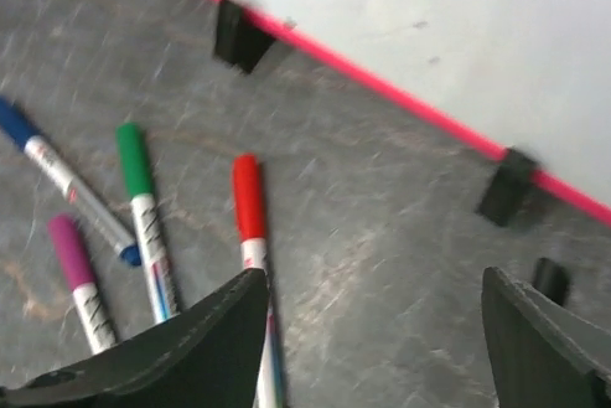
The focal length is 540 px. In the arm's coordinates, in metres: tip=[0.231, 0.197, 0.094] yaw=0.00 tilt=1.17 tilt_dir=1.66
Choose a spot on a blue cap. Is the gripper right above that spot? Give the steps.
Blue cap: at (13, 122)
Going straight down, the gripper lands at: (420, 308)
Error right in the picture ≈ -0.226 m
Error up in the picture ≈ 0.107 m
Picture right, in the arm's axes = (cos(yaw), sin(yaw)) = (cos(0.00), sin(0.00)) = (1.000, 0.000)
Picture up, in the arm's axes = (-sin(yaw), cos(yaw)) = (0.000, 1.000)
Move = error right · picture right + error up · picture up = -0.226 · (1.000, 0.000) + 0.107 · (0.000, 1.000) = (-0.226, 0.107) m
New position = tip + move = (0.231, 0.197) + (-0.226, 0.107) = (0.005, 0.304) m
Distance to move = √((-0.226)² + 0.107²) = 0.250 m
Lined up (within 0.02 m)? 0.250 ≥ 0.02, so no
